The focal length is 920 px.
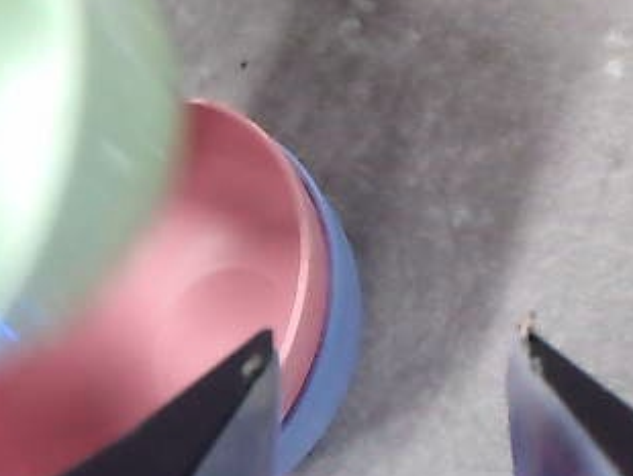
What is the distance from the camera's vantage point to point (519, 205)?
359 millimetres

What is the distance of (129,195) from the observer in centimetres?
23.5

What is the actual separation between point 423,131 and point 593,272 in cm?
9.7

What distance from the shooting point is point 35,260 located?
0.220m

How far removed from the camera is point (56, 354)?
1.260 ft

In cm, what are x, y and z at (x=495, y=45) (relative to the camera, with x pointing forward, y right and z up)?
(38.6, 7.7, 8.2)

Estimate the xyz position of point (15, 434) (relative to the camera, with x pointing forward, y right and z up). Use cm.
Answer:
(35.4, -10.9, -7.1)

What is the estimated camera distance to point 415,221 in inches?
14.86

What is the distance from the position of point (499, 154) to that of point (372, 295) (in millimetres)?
77

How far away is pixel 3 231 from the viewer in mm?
299

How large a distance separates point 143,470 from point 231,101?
1.191 feet

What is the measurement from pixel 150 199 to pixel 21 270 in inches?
1.50

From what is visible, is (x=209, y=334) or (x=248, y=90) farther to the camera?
(x=248, y=90)

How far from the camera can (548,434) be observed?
108 mm

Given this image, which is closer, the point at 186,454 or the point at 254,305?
the point at 186,454

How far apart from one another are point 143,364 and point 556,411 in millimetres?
320

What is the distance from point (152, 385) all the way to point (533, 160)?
0.187m

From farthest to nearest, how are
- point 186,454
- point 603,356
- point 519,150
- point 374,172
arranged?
point 374,172
point 519,150
point 603,356
point 186,454

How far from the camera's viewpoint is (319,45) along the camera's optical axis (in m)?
0.429

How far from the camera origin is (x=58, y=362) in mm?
385

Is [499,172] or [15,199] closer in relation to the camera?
[15,199]

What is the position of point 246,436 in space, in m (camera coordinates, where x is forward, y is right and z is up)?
(0.110, -0.008, -0.023)

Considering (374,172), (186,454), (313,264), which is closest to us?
(186,454)
